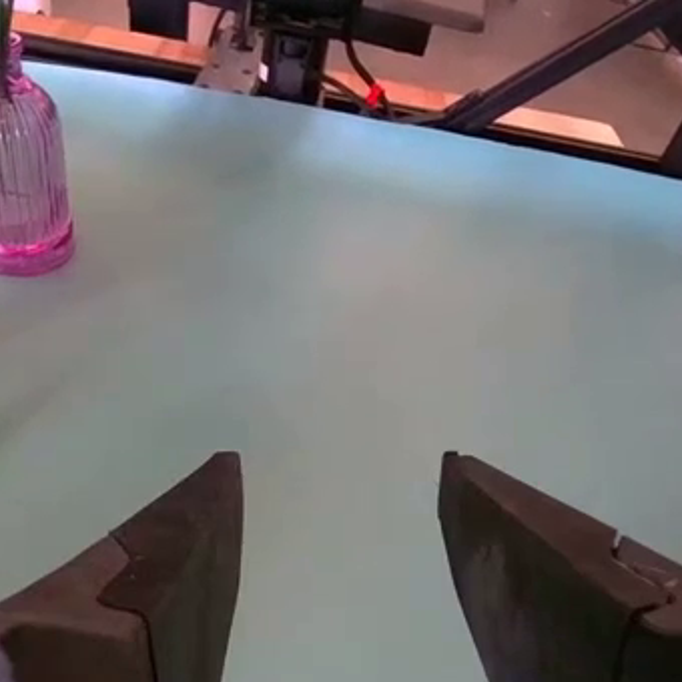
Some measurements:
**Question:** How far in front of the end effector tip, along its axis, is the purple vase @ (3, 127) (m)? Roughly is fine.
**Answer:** 0.26

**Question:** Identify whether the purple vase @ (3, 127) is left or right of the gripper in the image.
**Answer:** left

